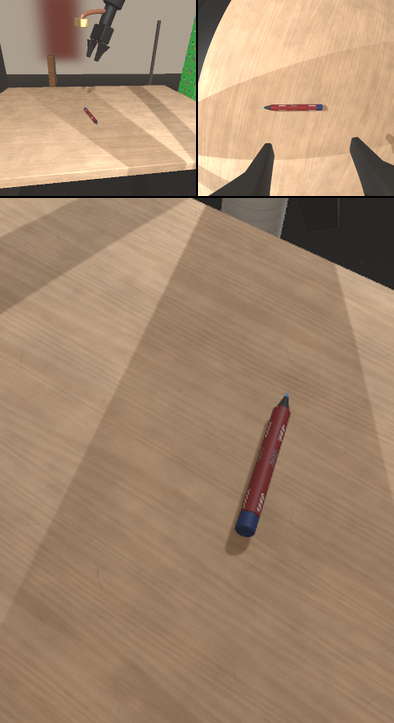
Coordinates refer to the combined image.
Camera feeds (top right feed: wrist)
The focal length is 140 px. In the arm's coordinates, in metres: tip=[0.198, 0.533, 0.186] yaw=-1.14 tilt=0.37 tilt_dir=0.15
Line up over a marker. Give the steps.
Marker: at (294, 107)
Going straight down, the gripper lands at: (295, 109)
Gap right in the picture ≈ -0.002 m
Gap up in the picture ≈ 0.005 m
Picture right, in the arm's axes = (cos(yaw), sin(yaw)) = (cos(-1.14), sin(-1.14)) = (0.418, -0.909)
Picture up, in the arm's axes = (-sin(yaw), cos(yaw)) = (0.909, 0.418)
Move = gap right × picture right + gap up × picture up = -0.002 × (0.418, -0.909) + 0.005 × (0.909, 0.418) = (0.004, 0.004) m
Target = tip + move = (0.198, 0.533) + (0.004, 0.004) = (0.202, 0.537) m
Length of the move = √(0.004² + 0.004²) = 0.006 m
Lined up before the move (within 0.02 m)? 0.006 < 0.02, so yes
